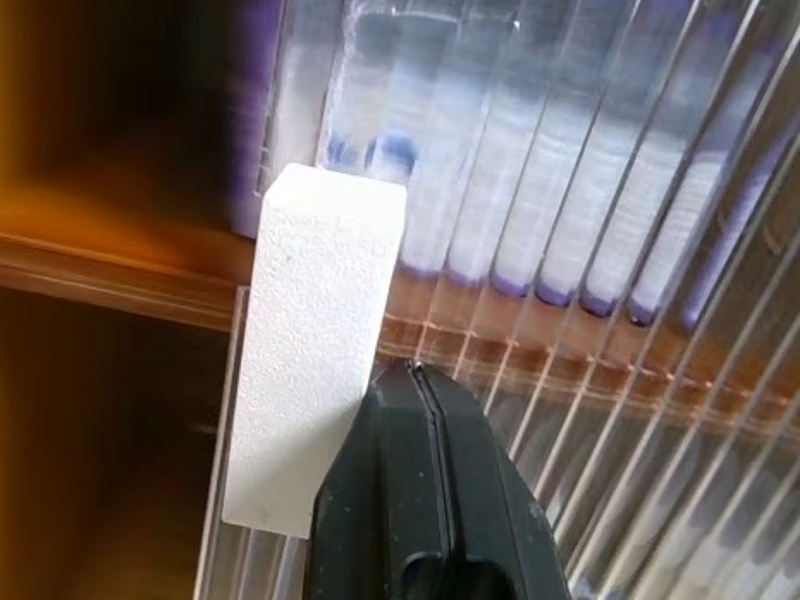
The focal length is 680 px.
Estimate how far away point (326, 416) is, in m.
0.098
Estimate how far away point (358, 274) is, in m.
0.092
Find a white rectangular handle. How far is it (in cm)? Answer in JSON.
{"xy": [313, 342], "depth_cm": 9.4}
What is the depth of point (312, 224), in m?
0.093
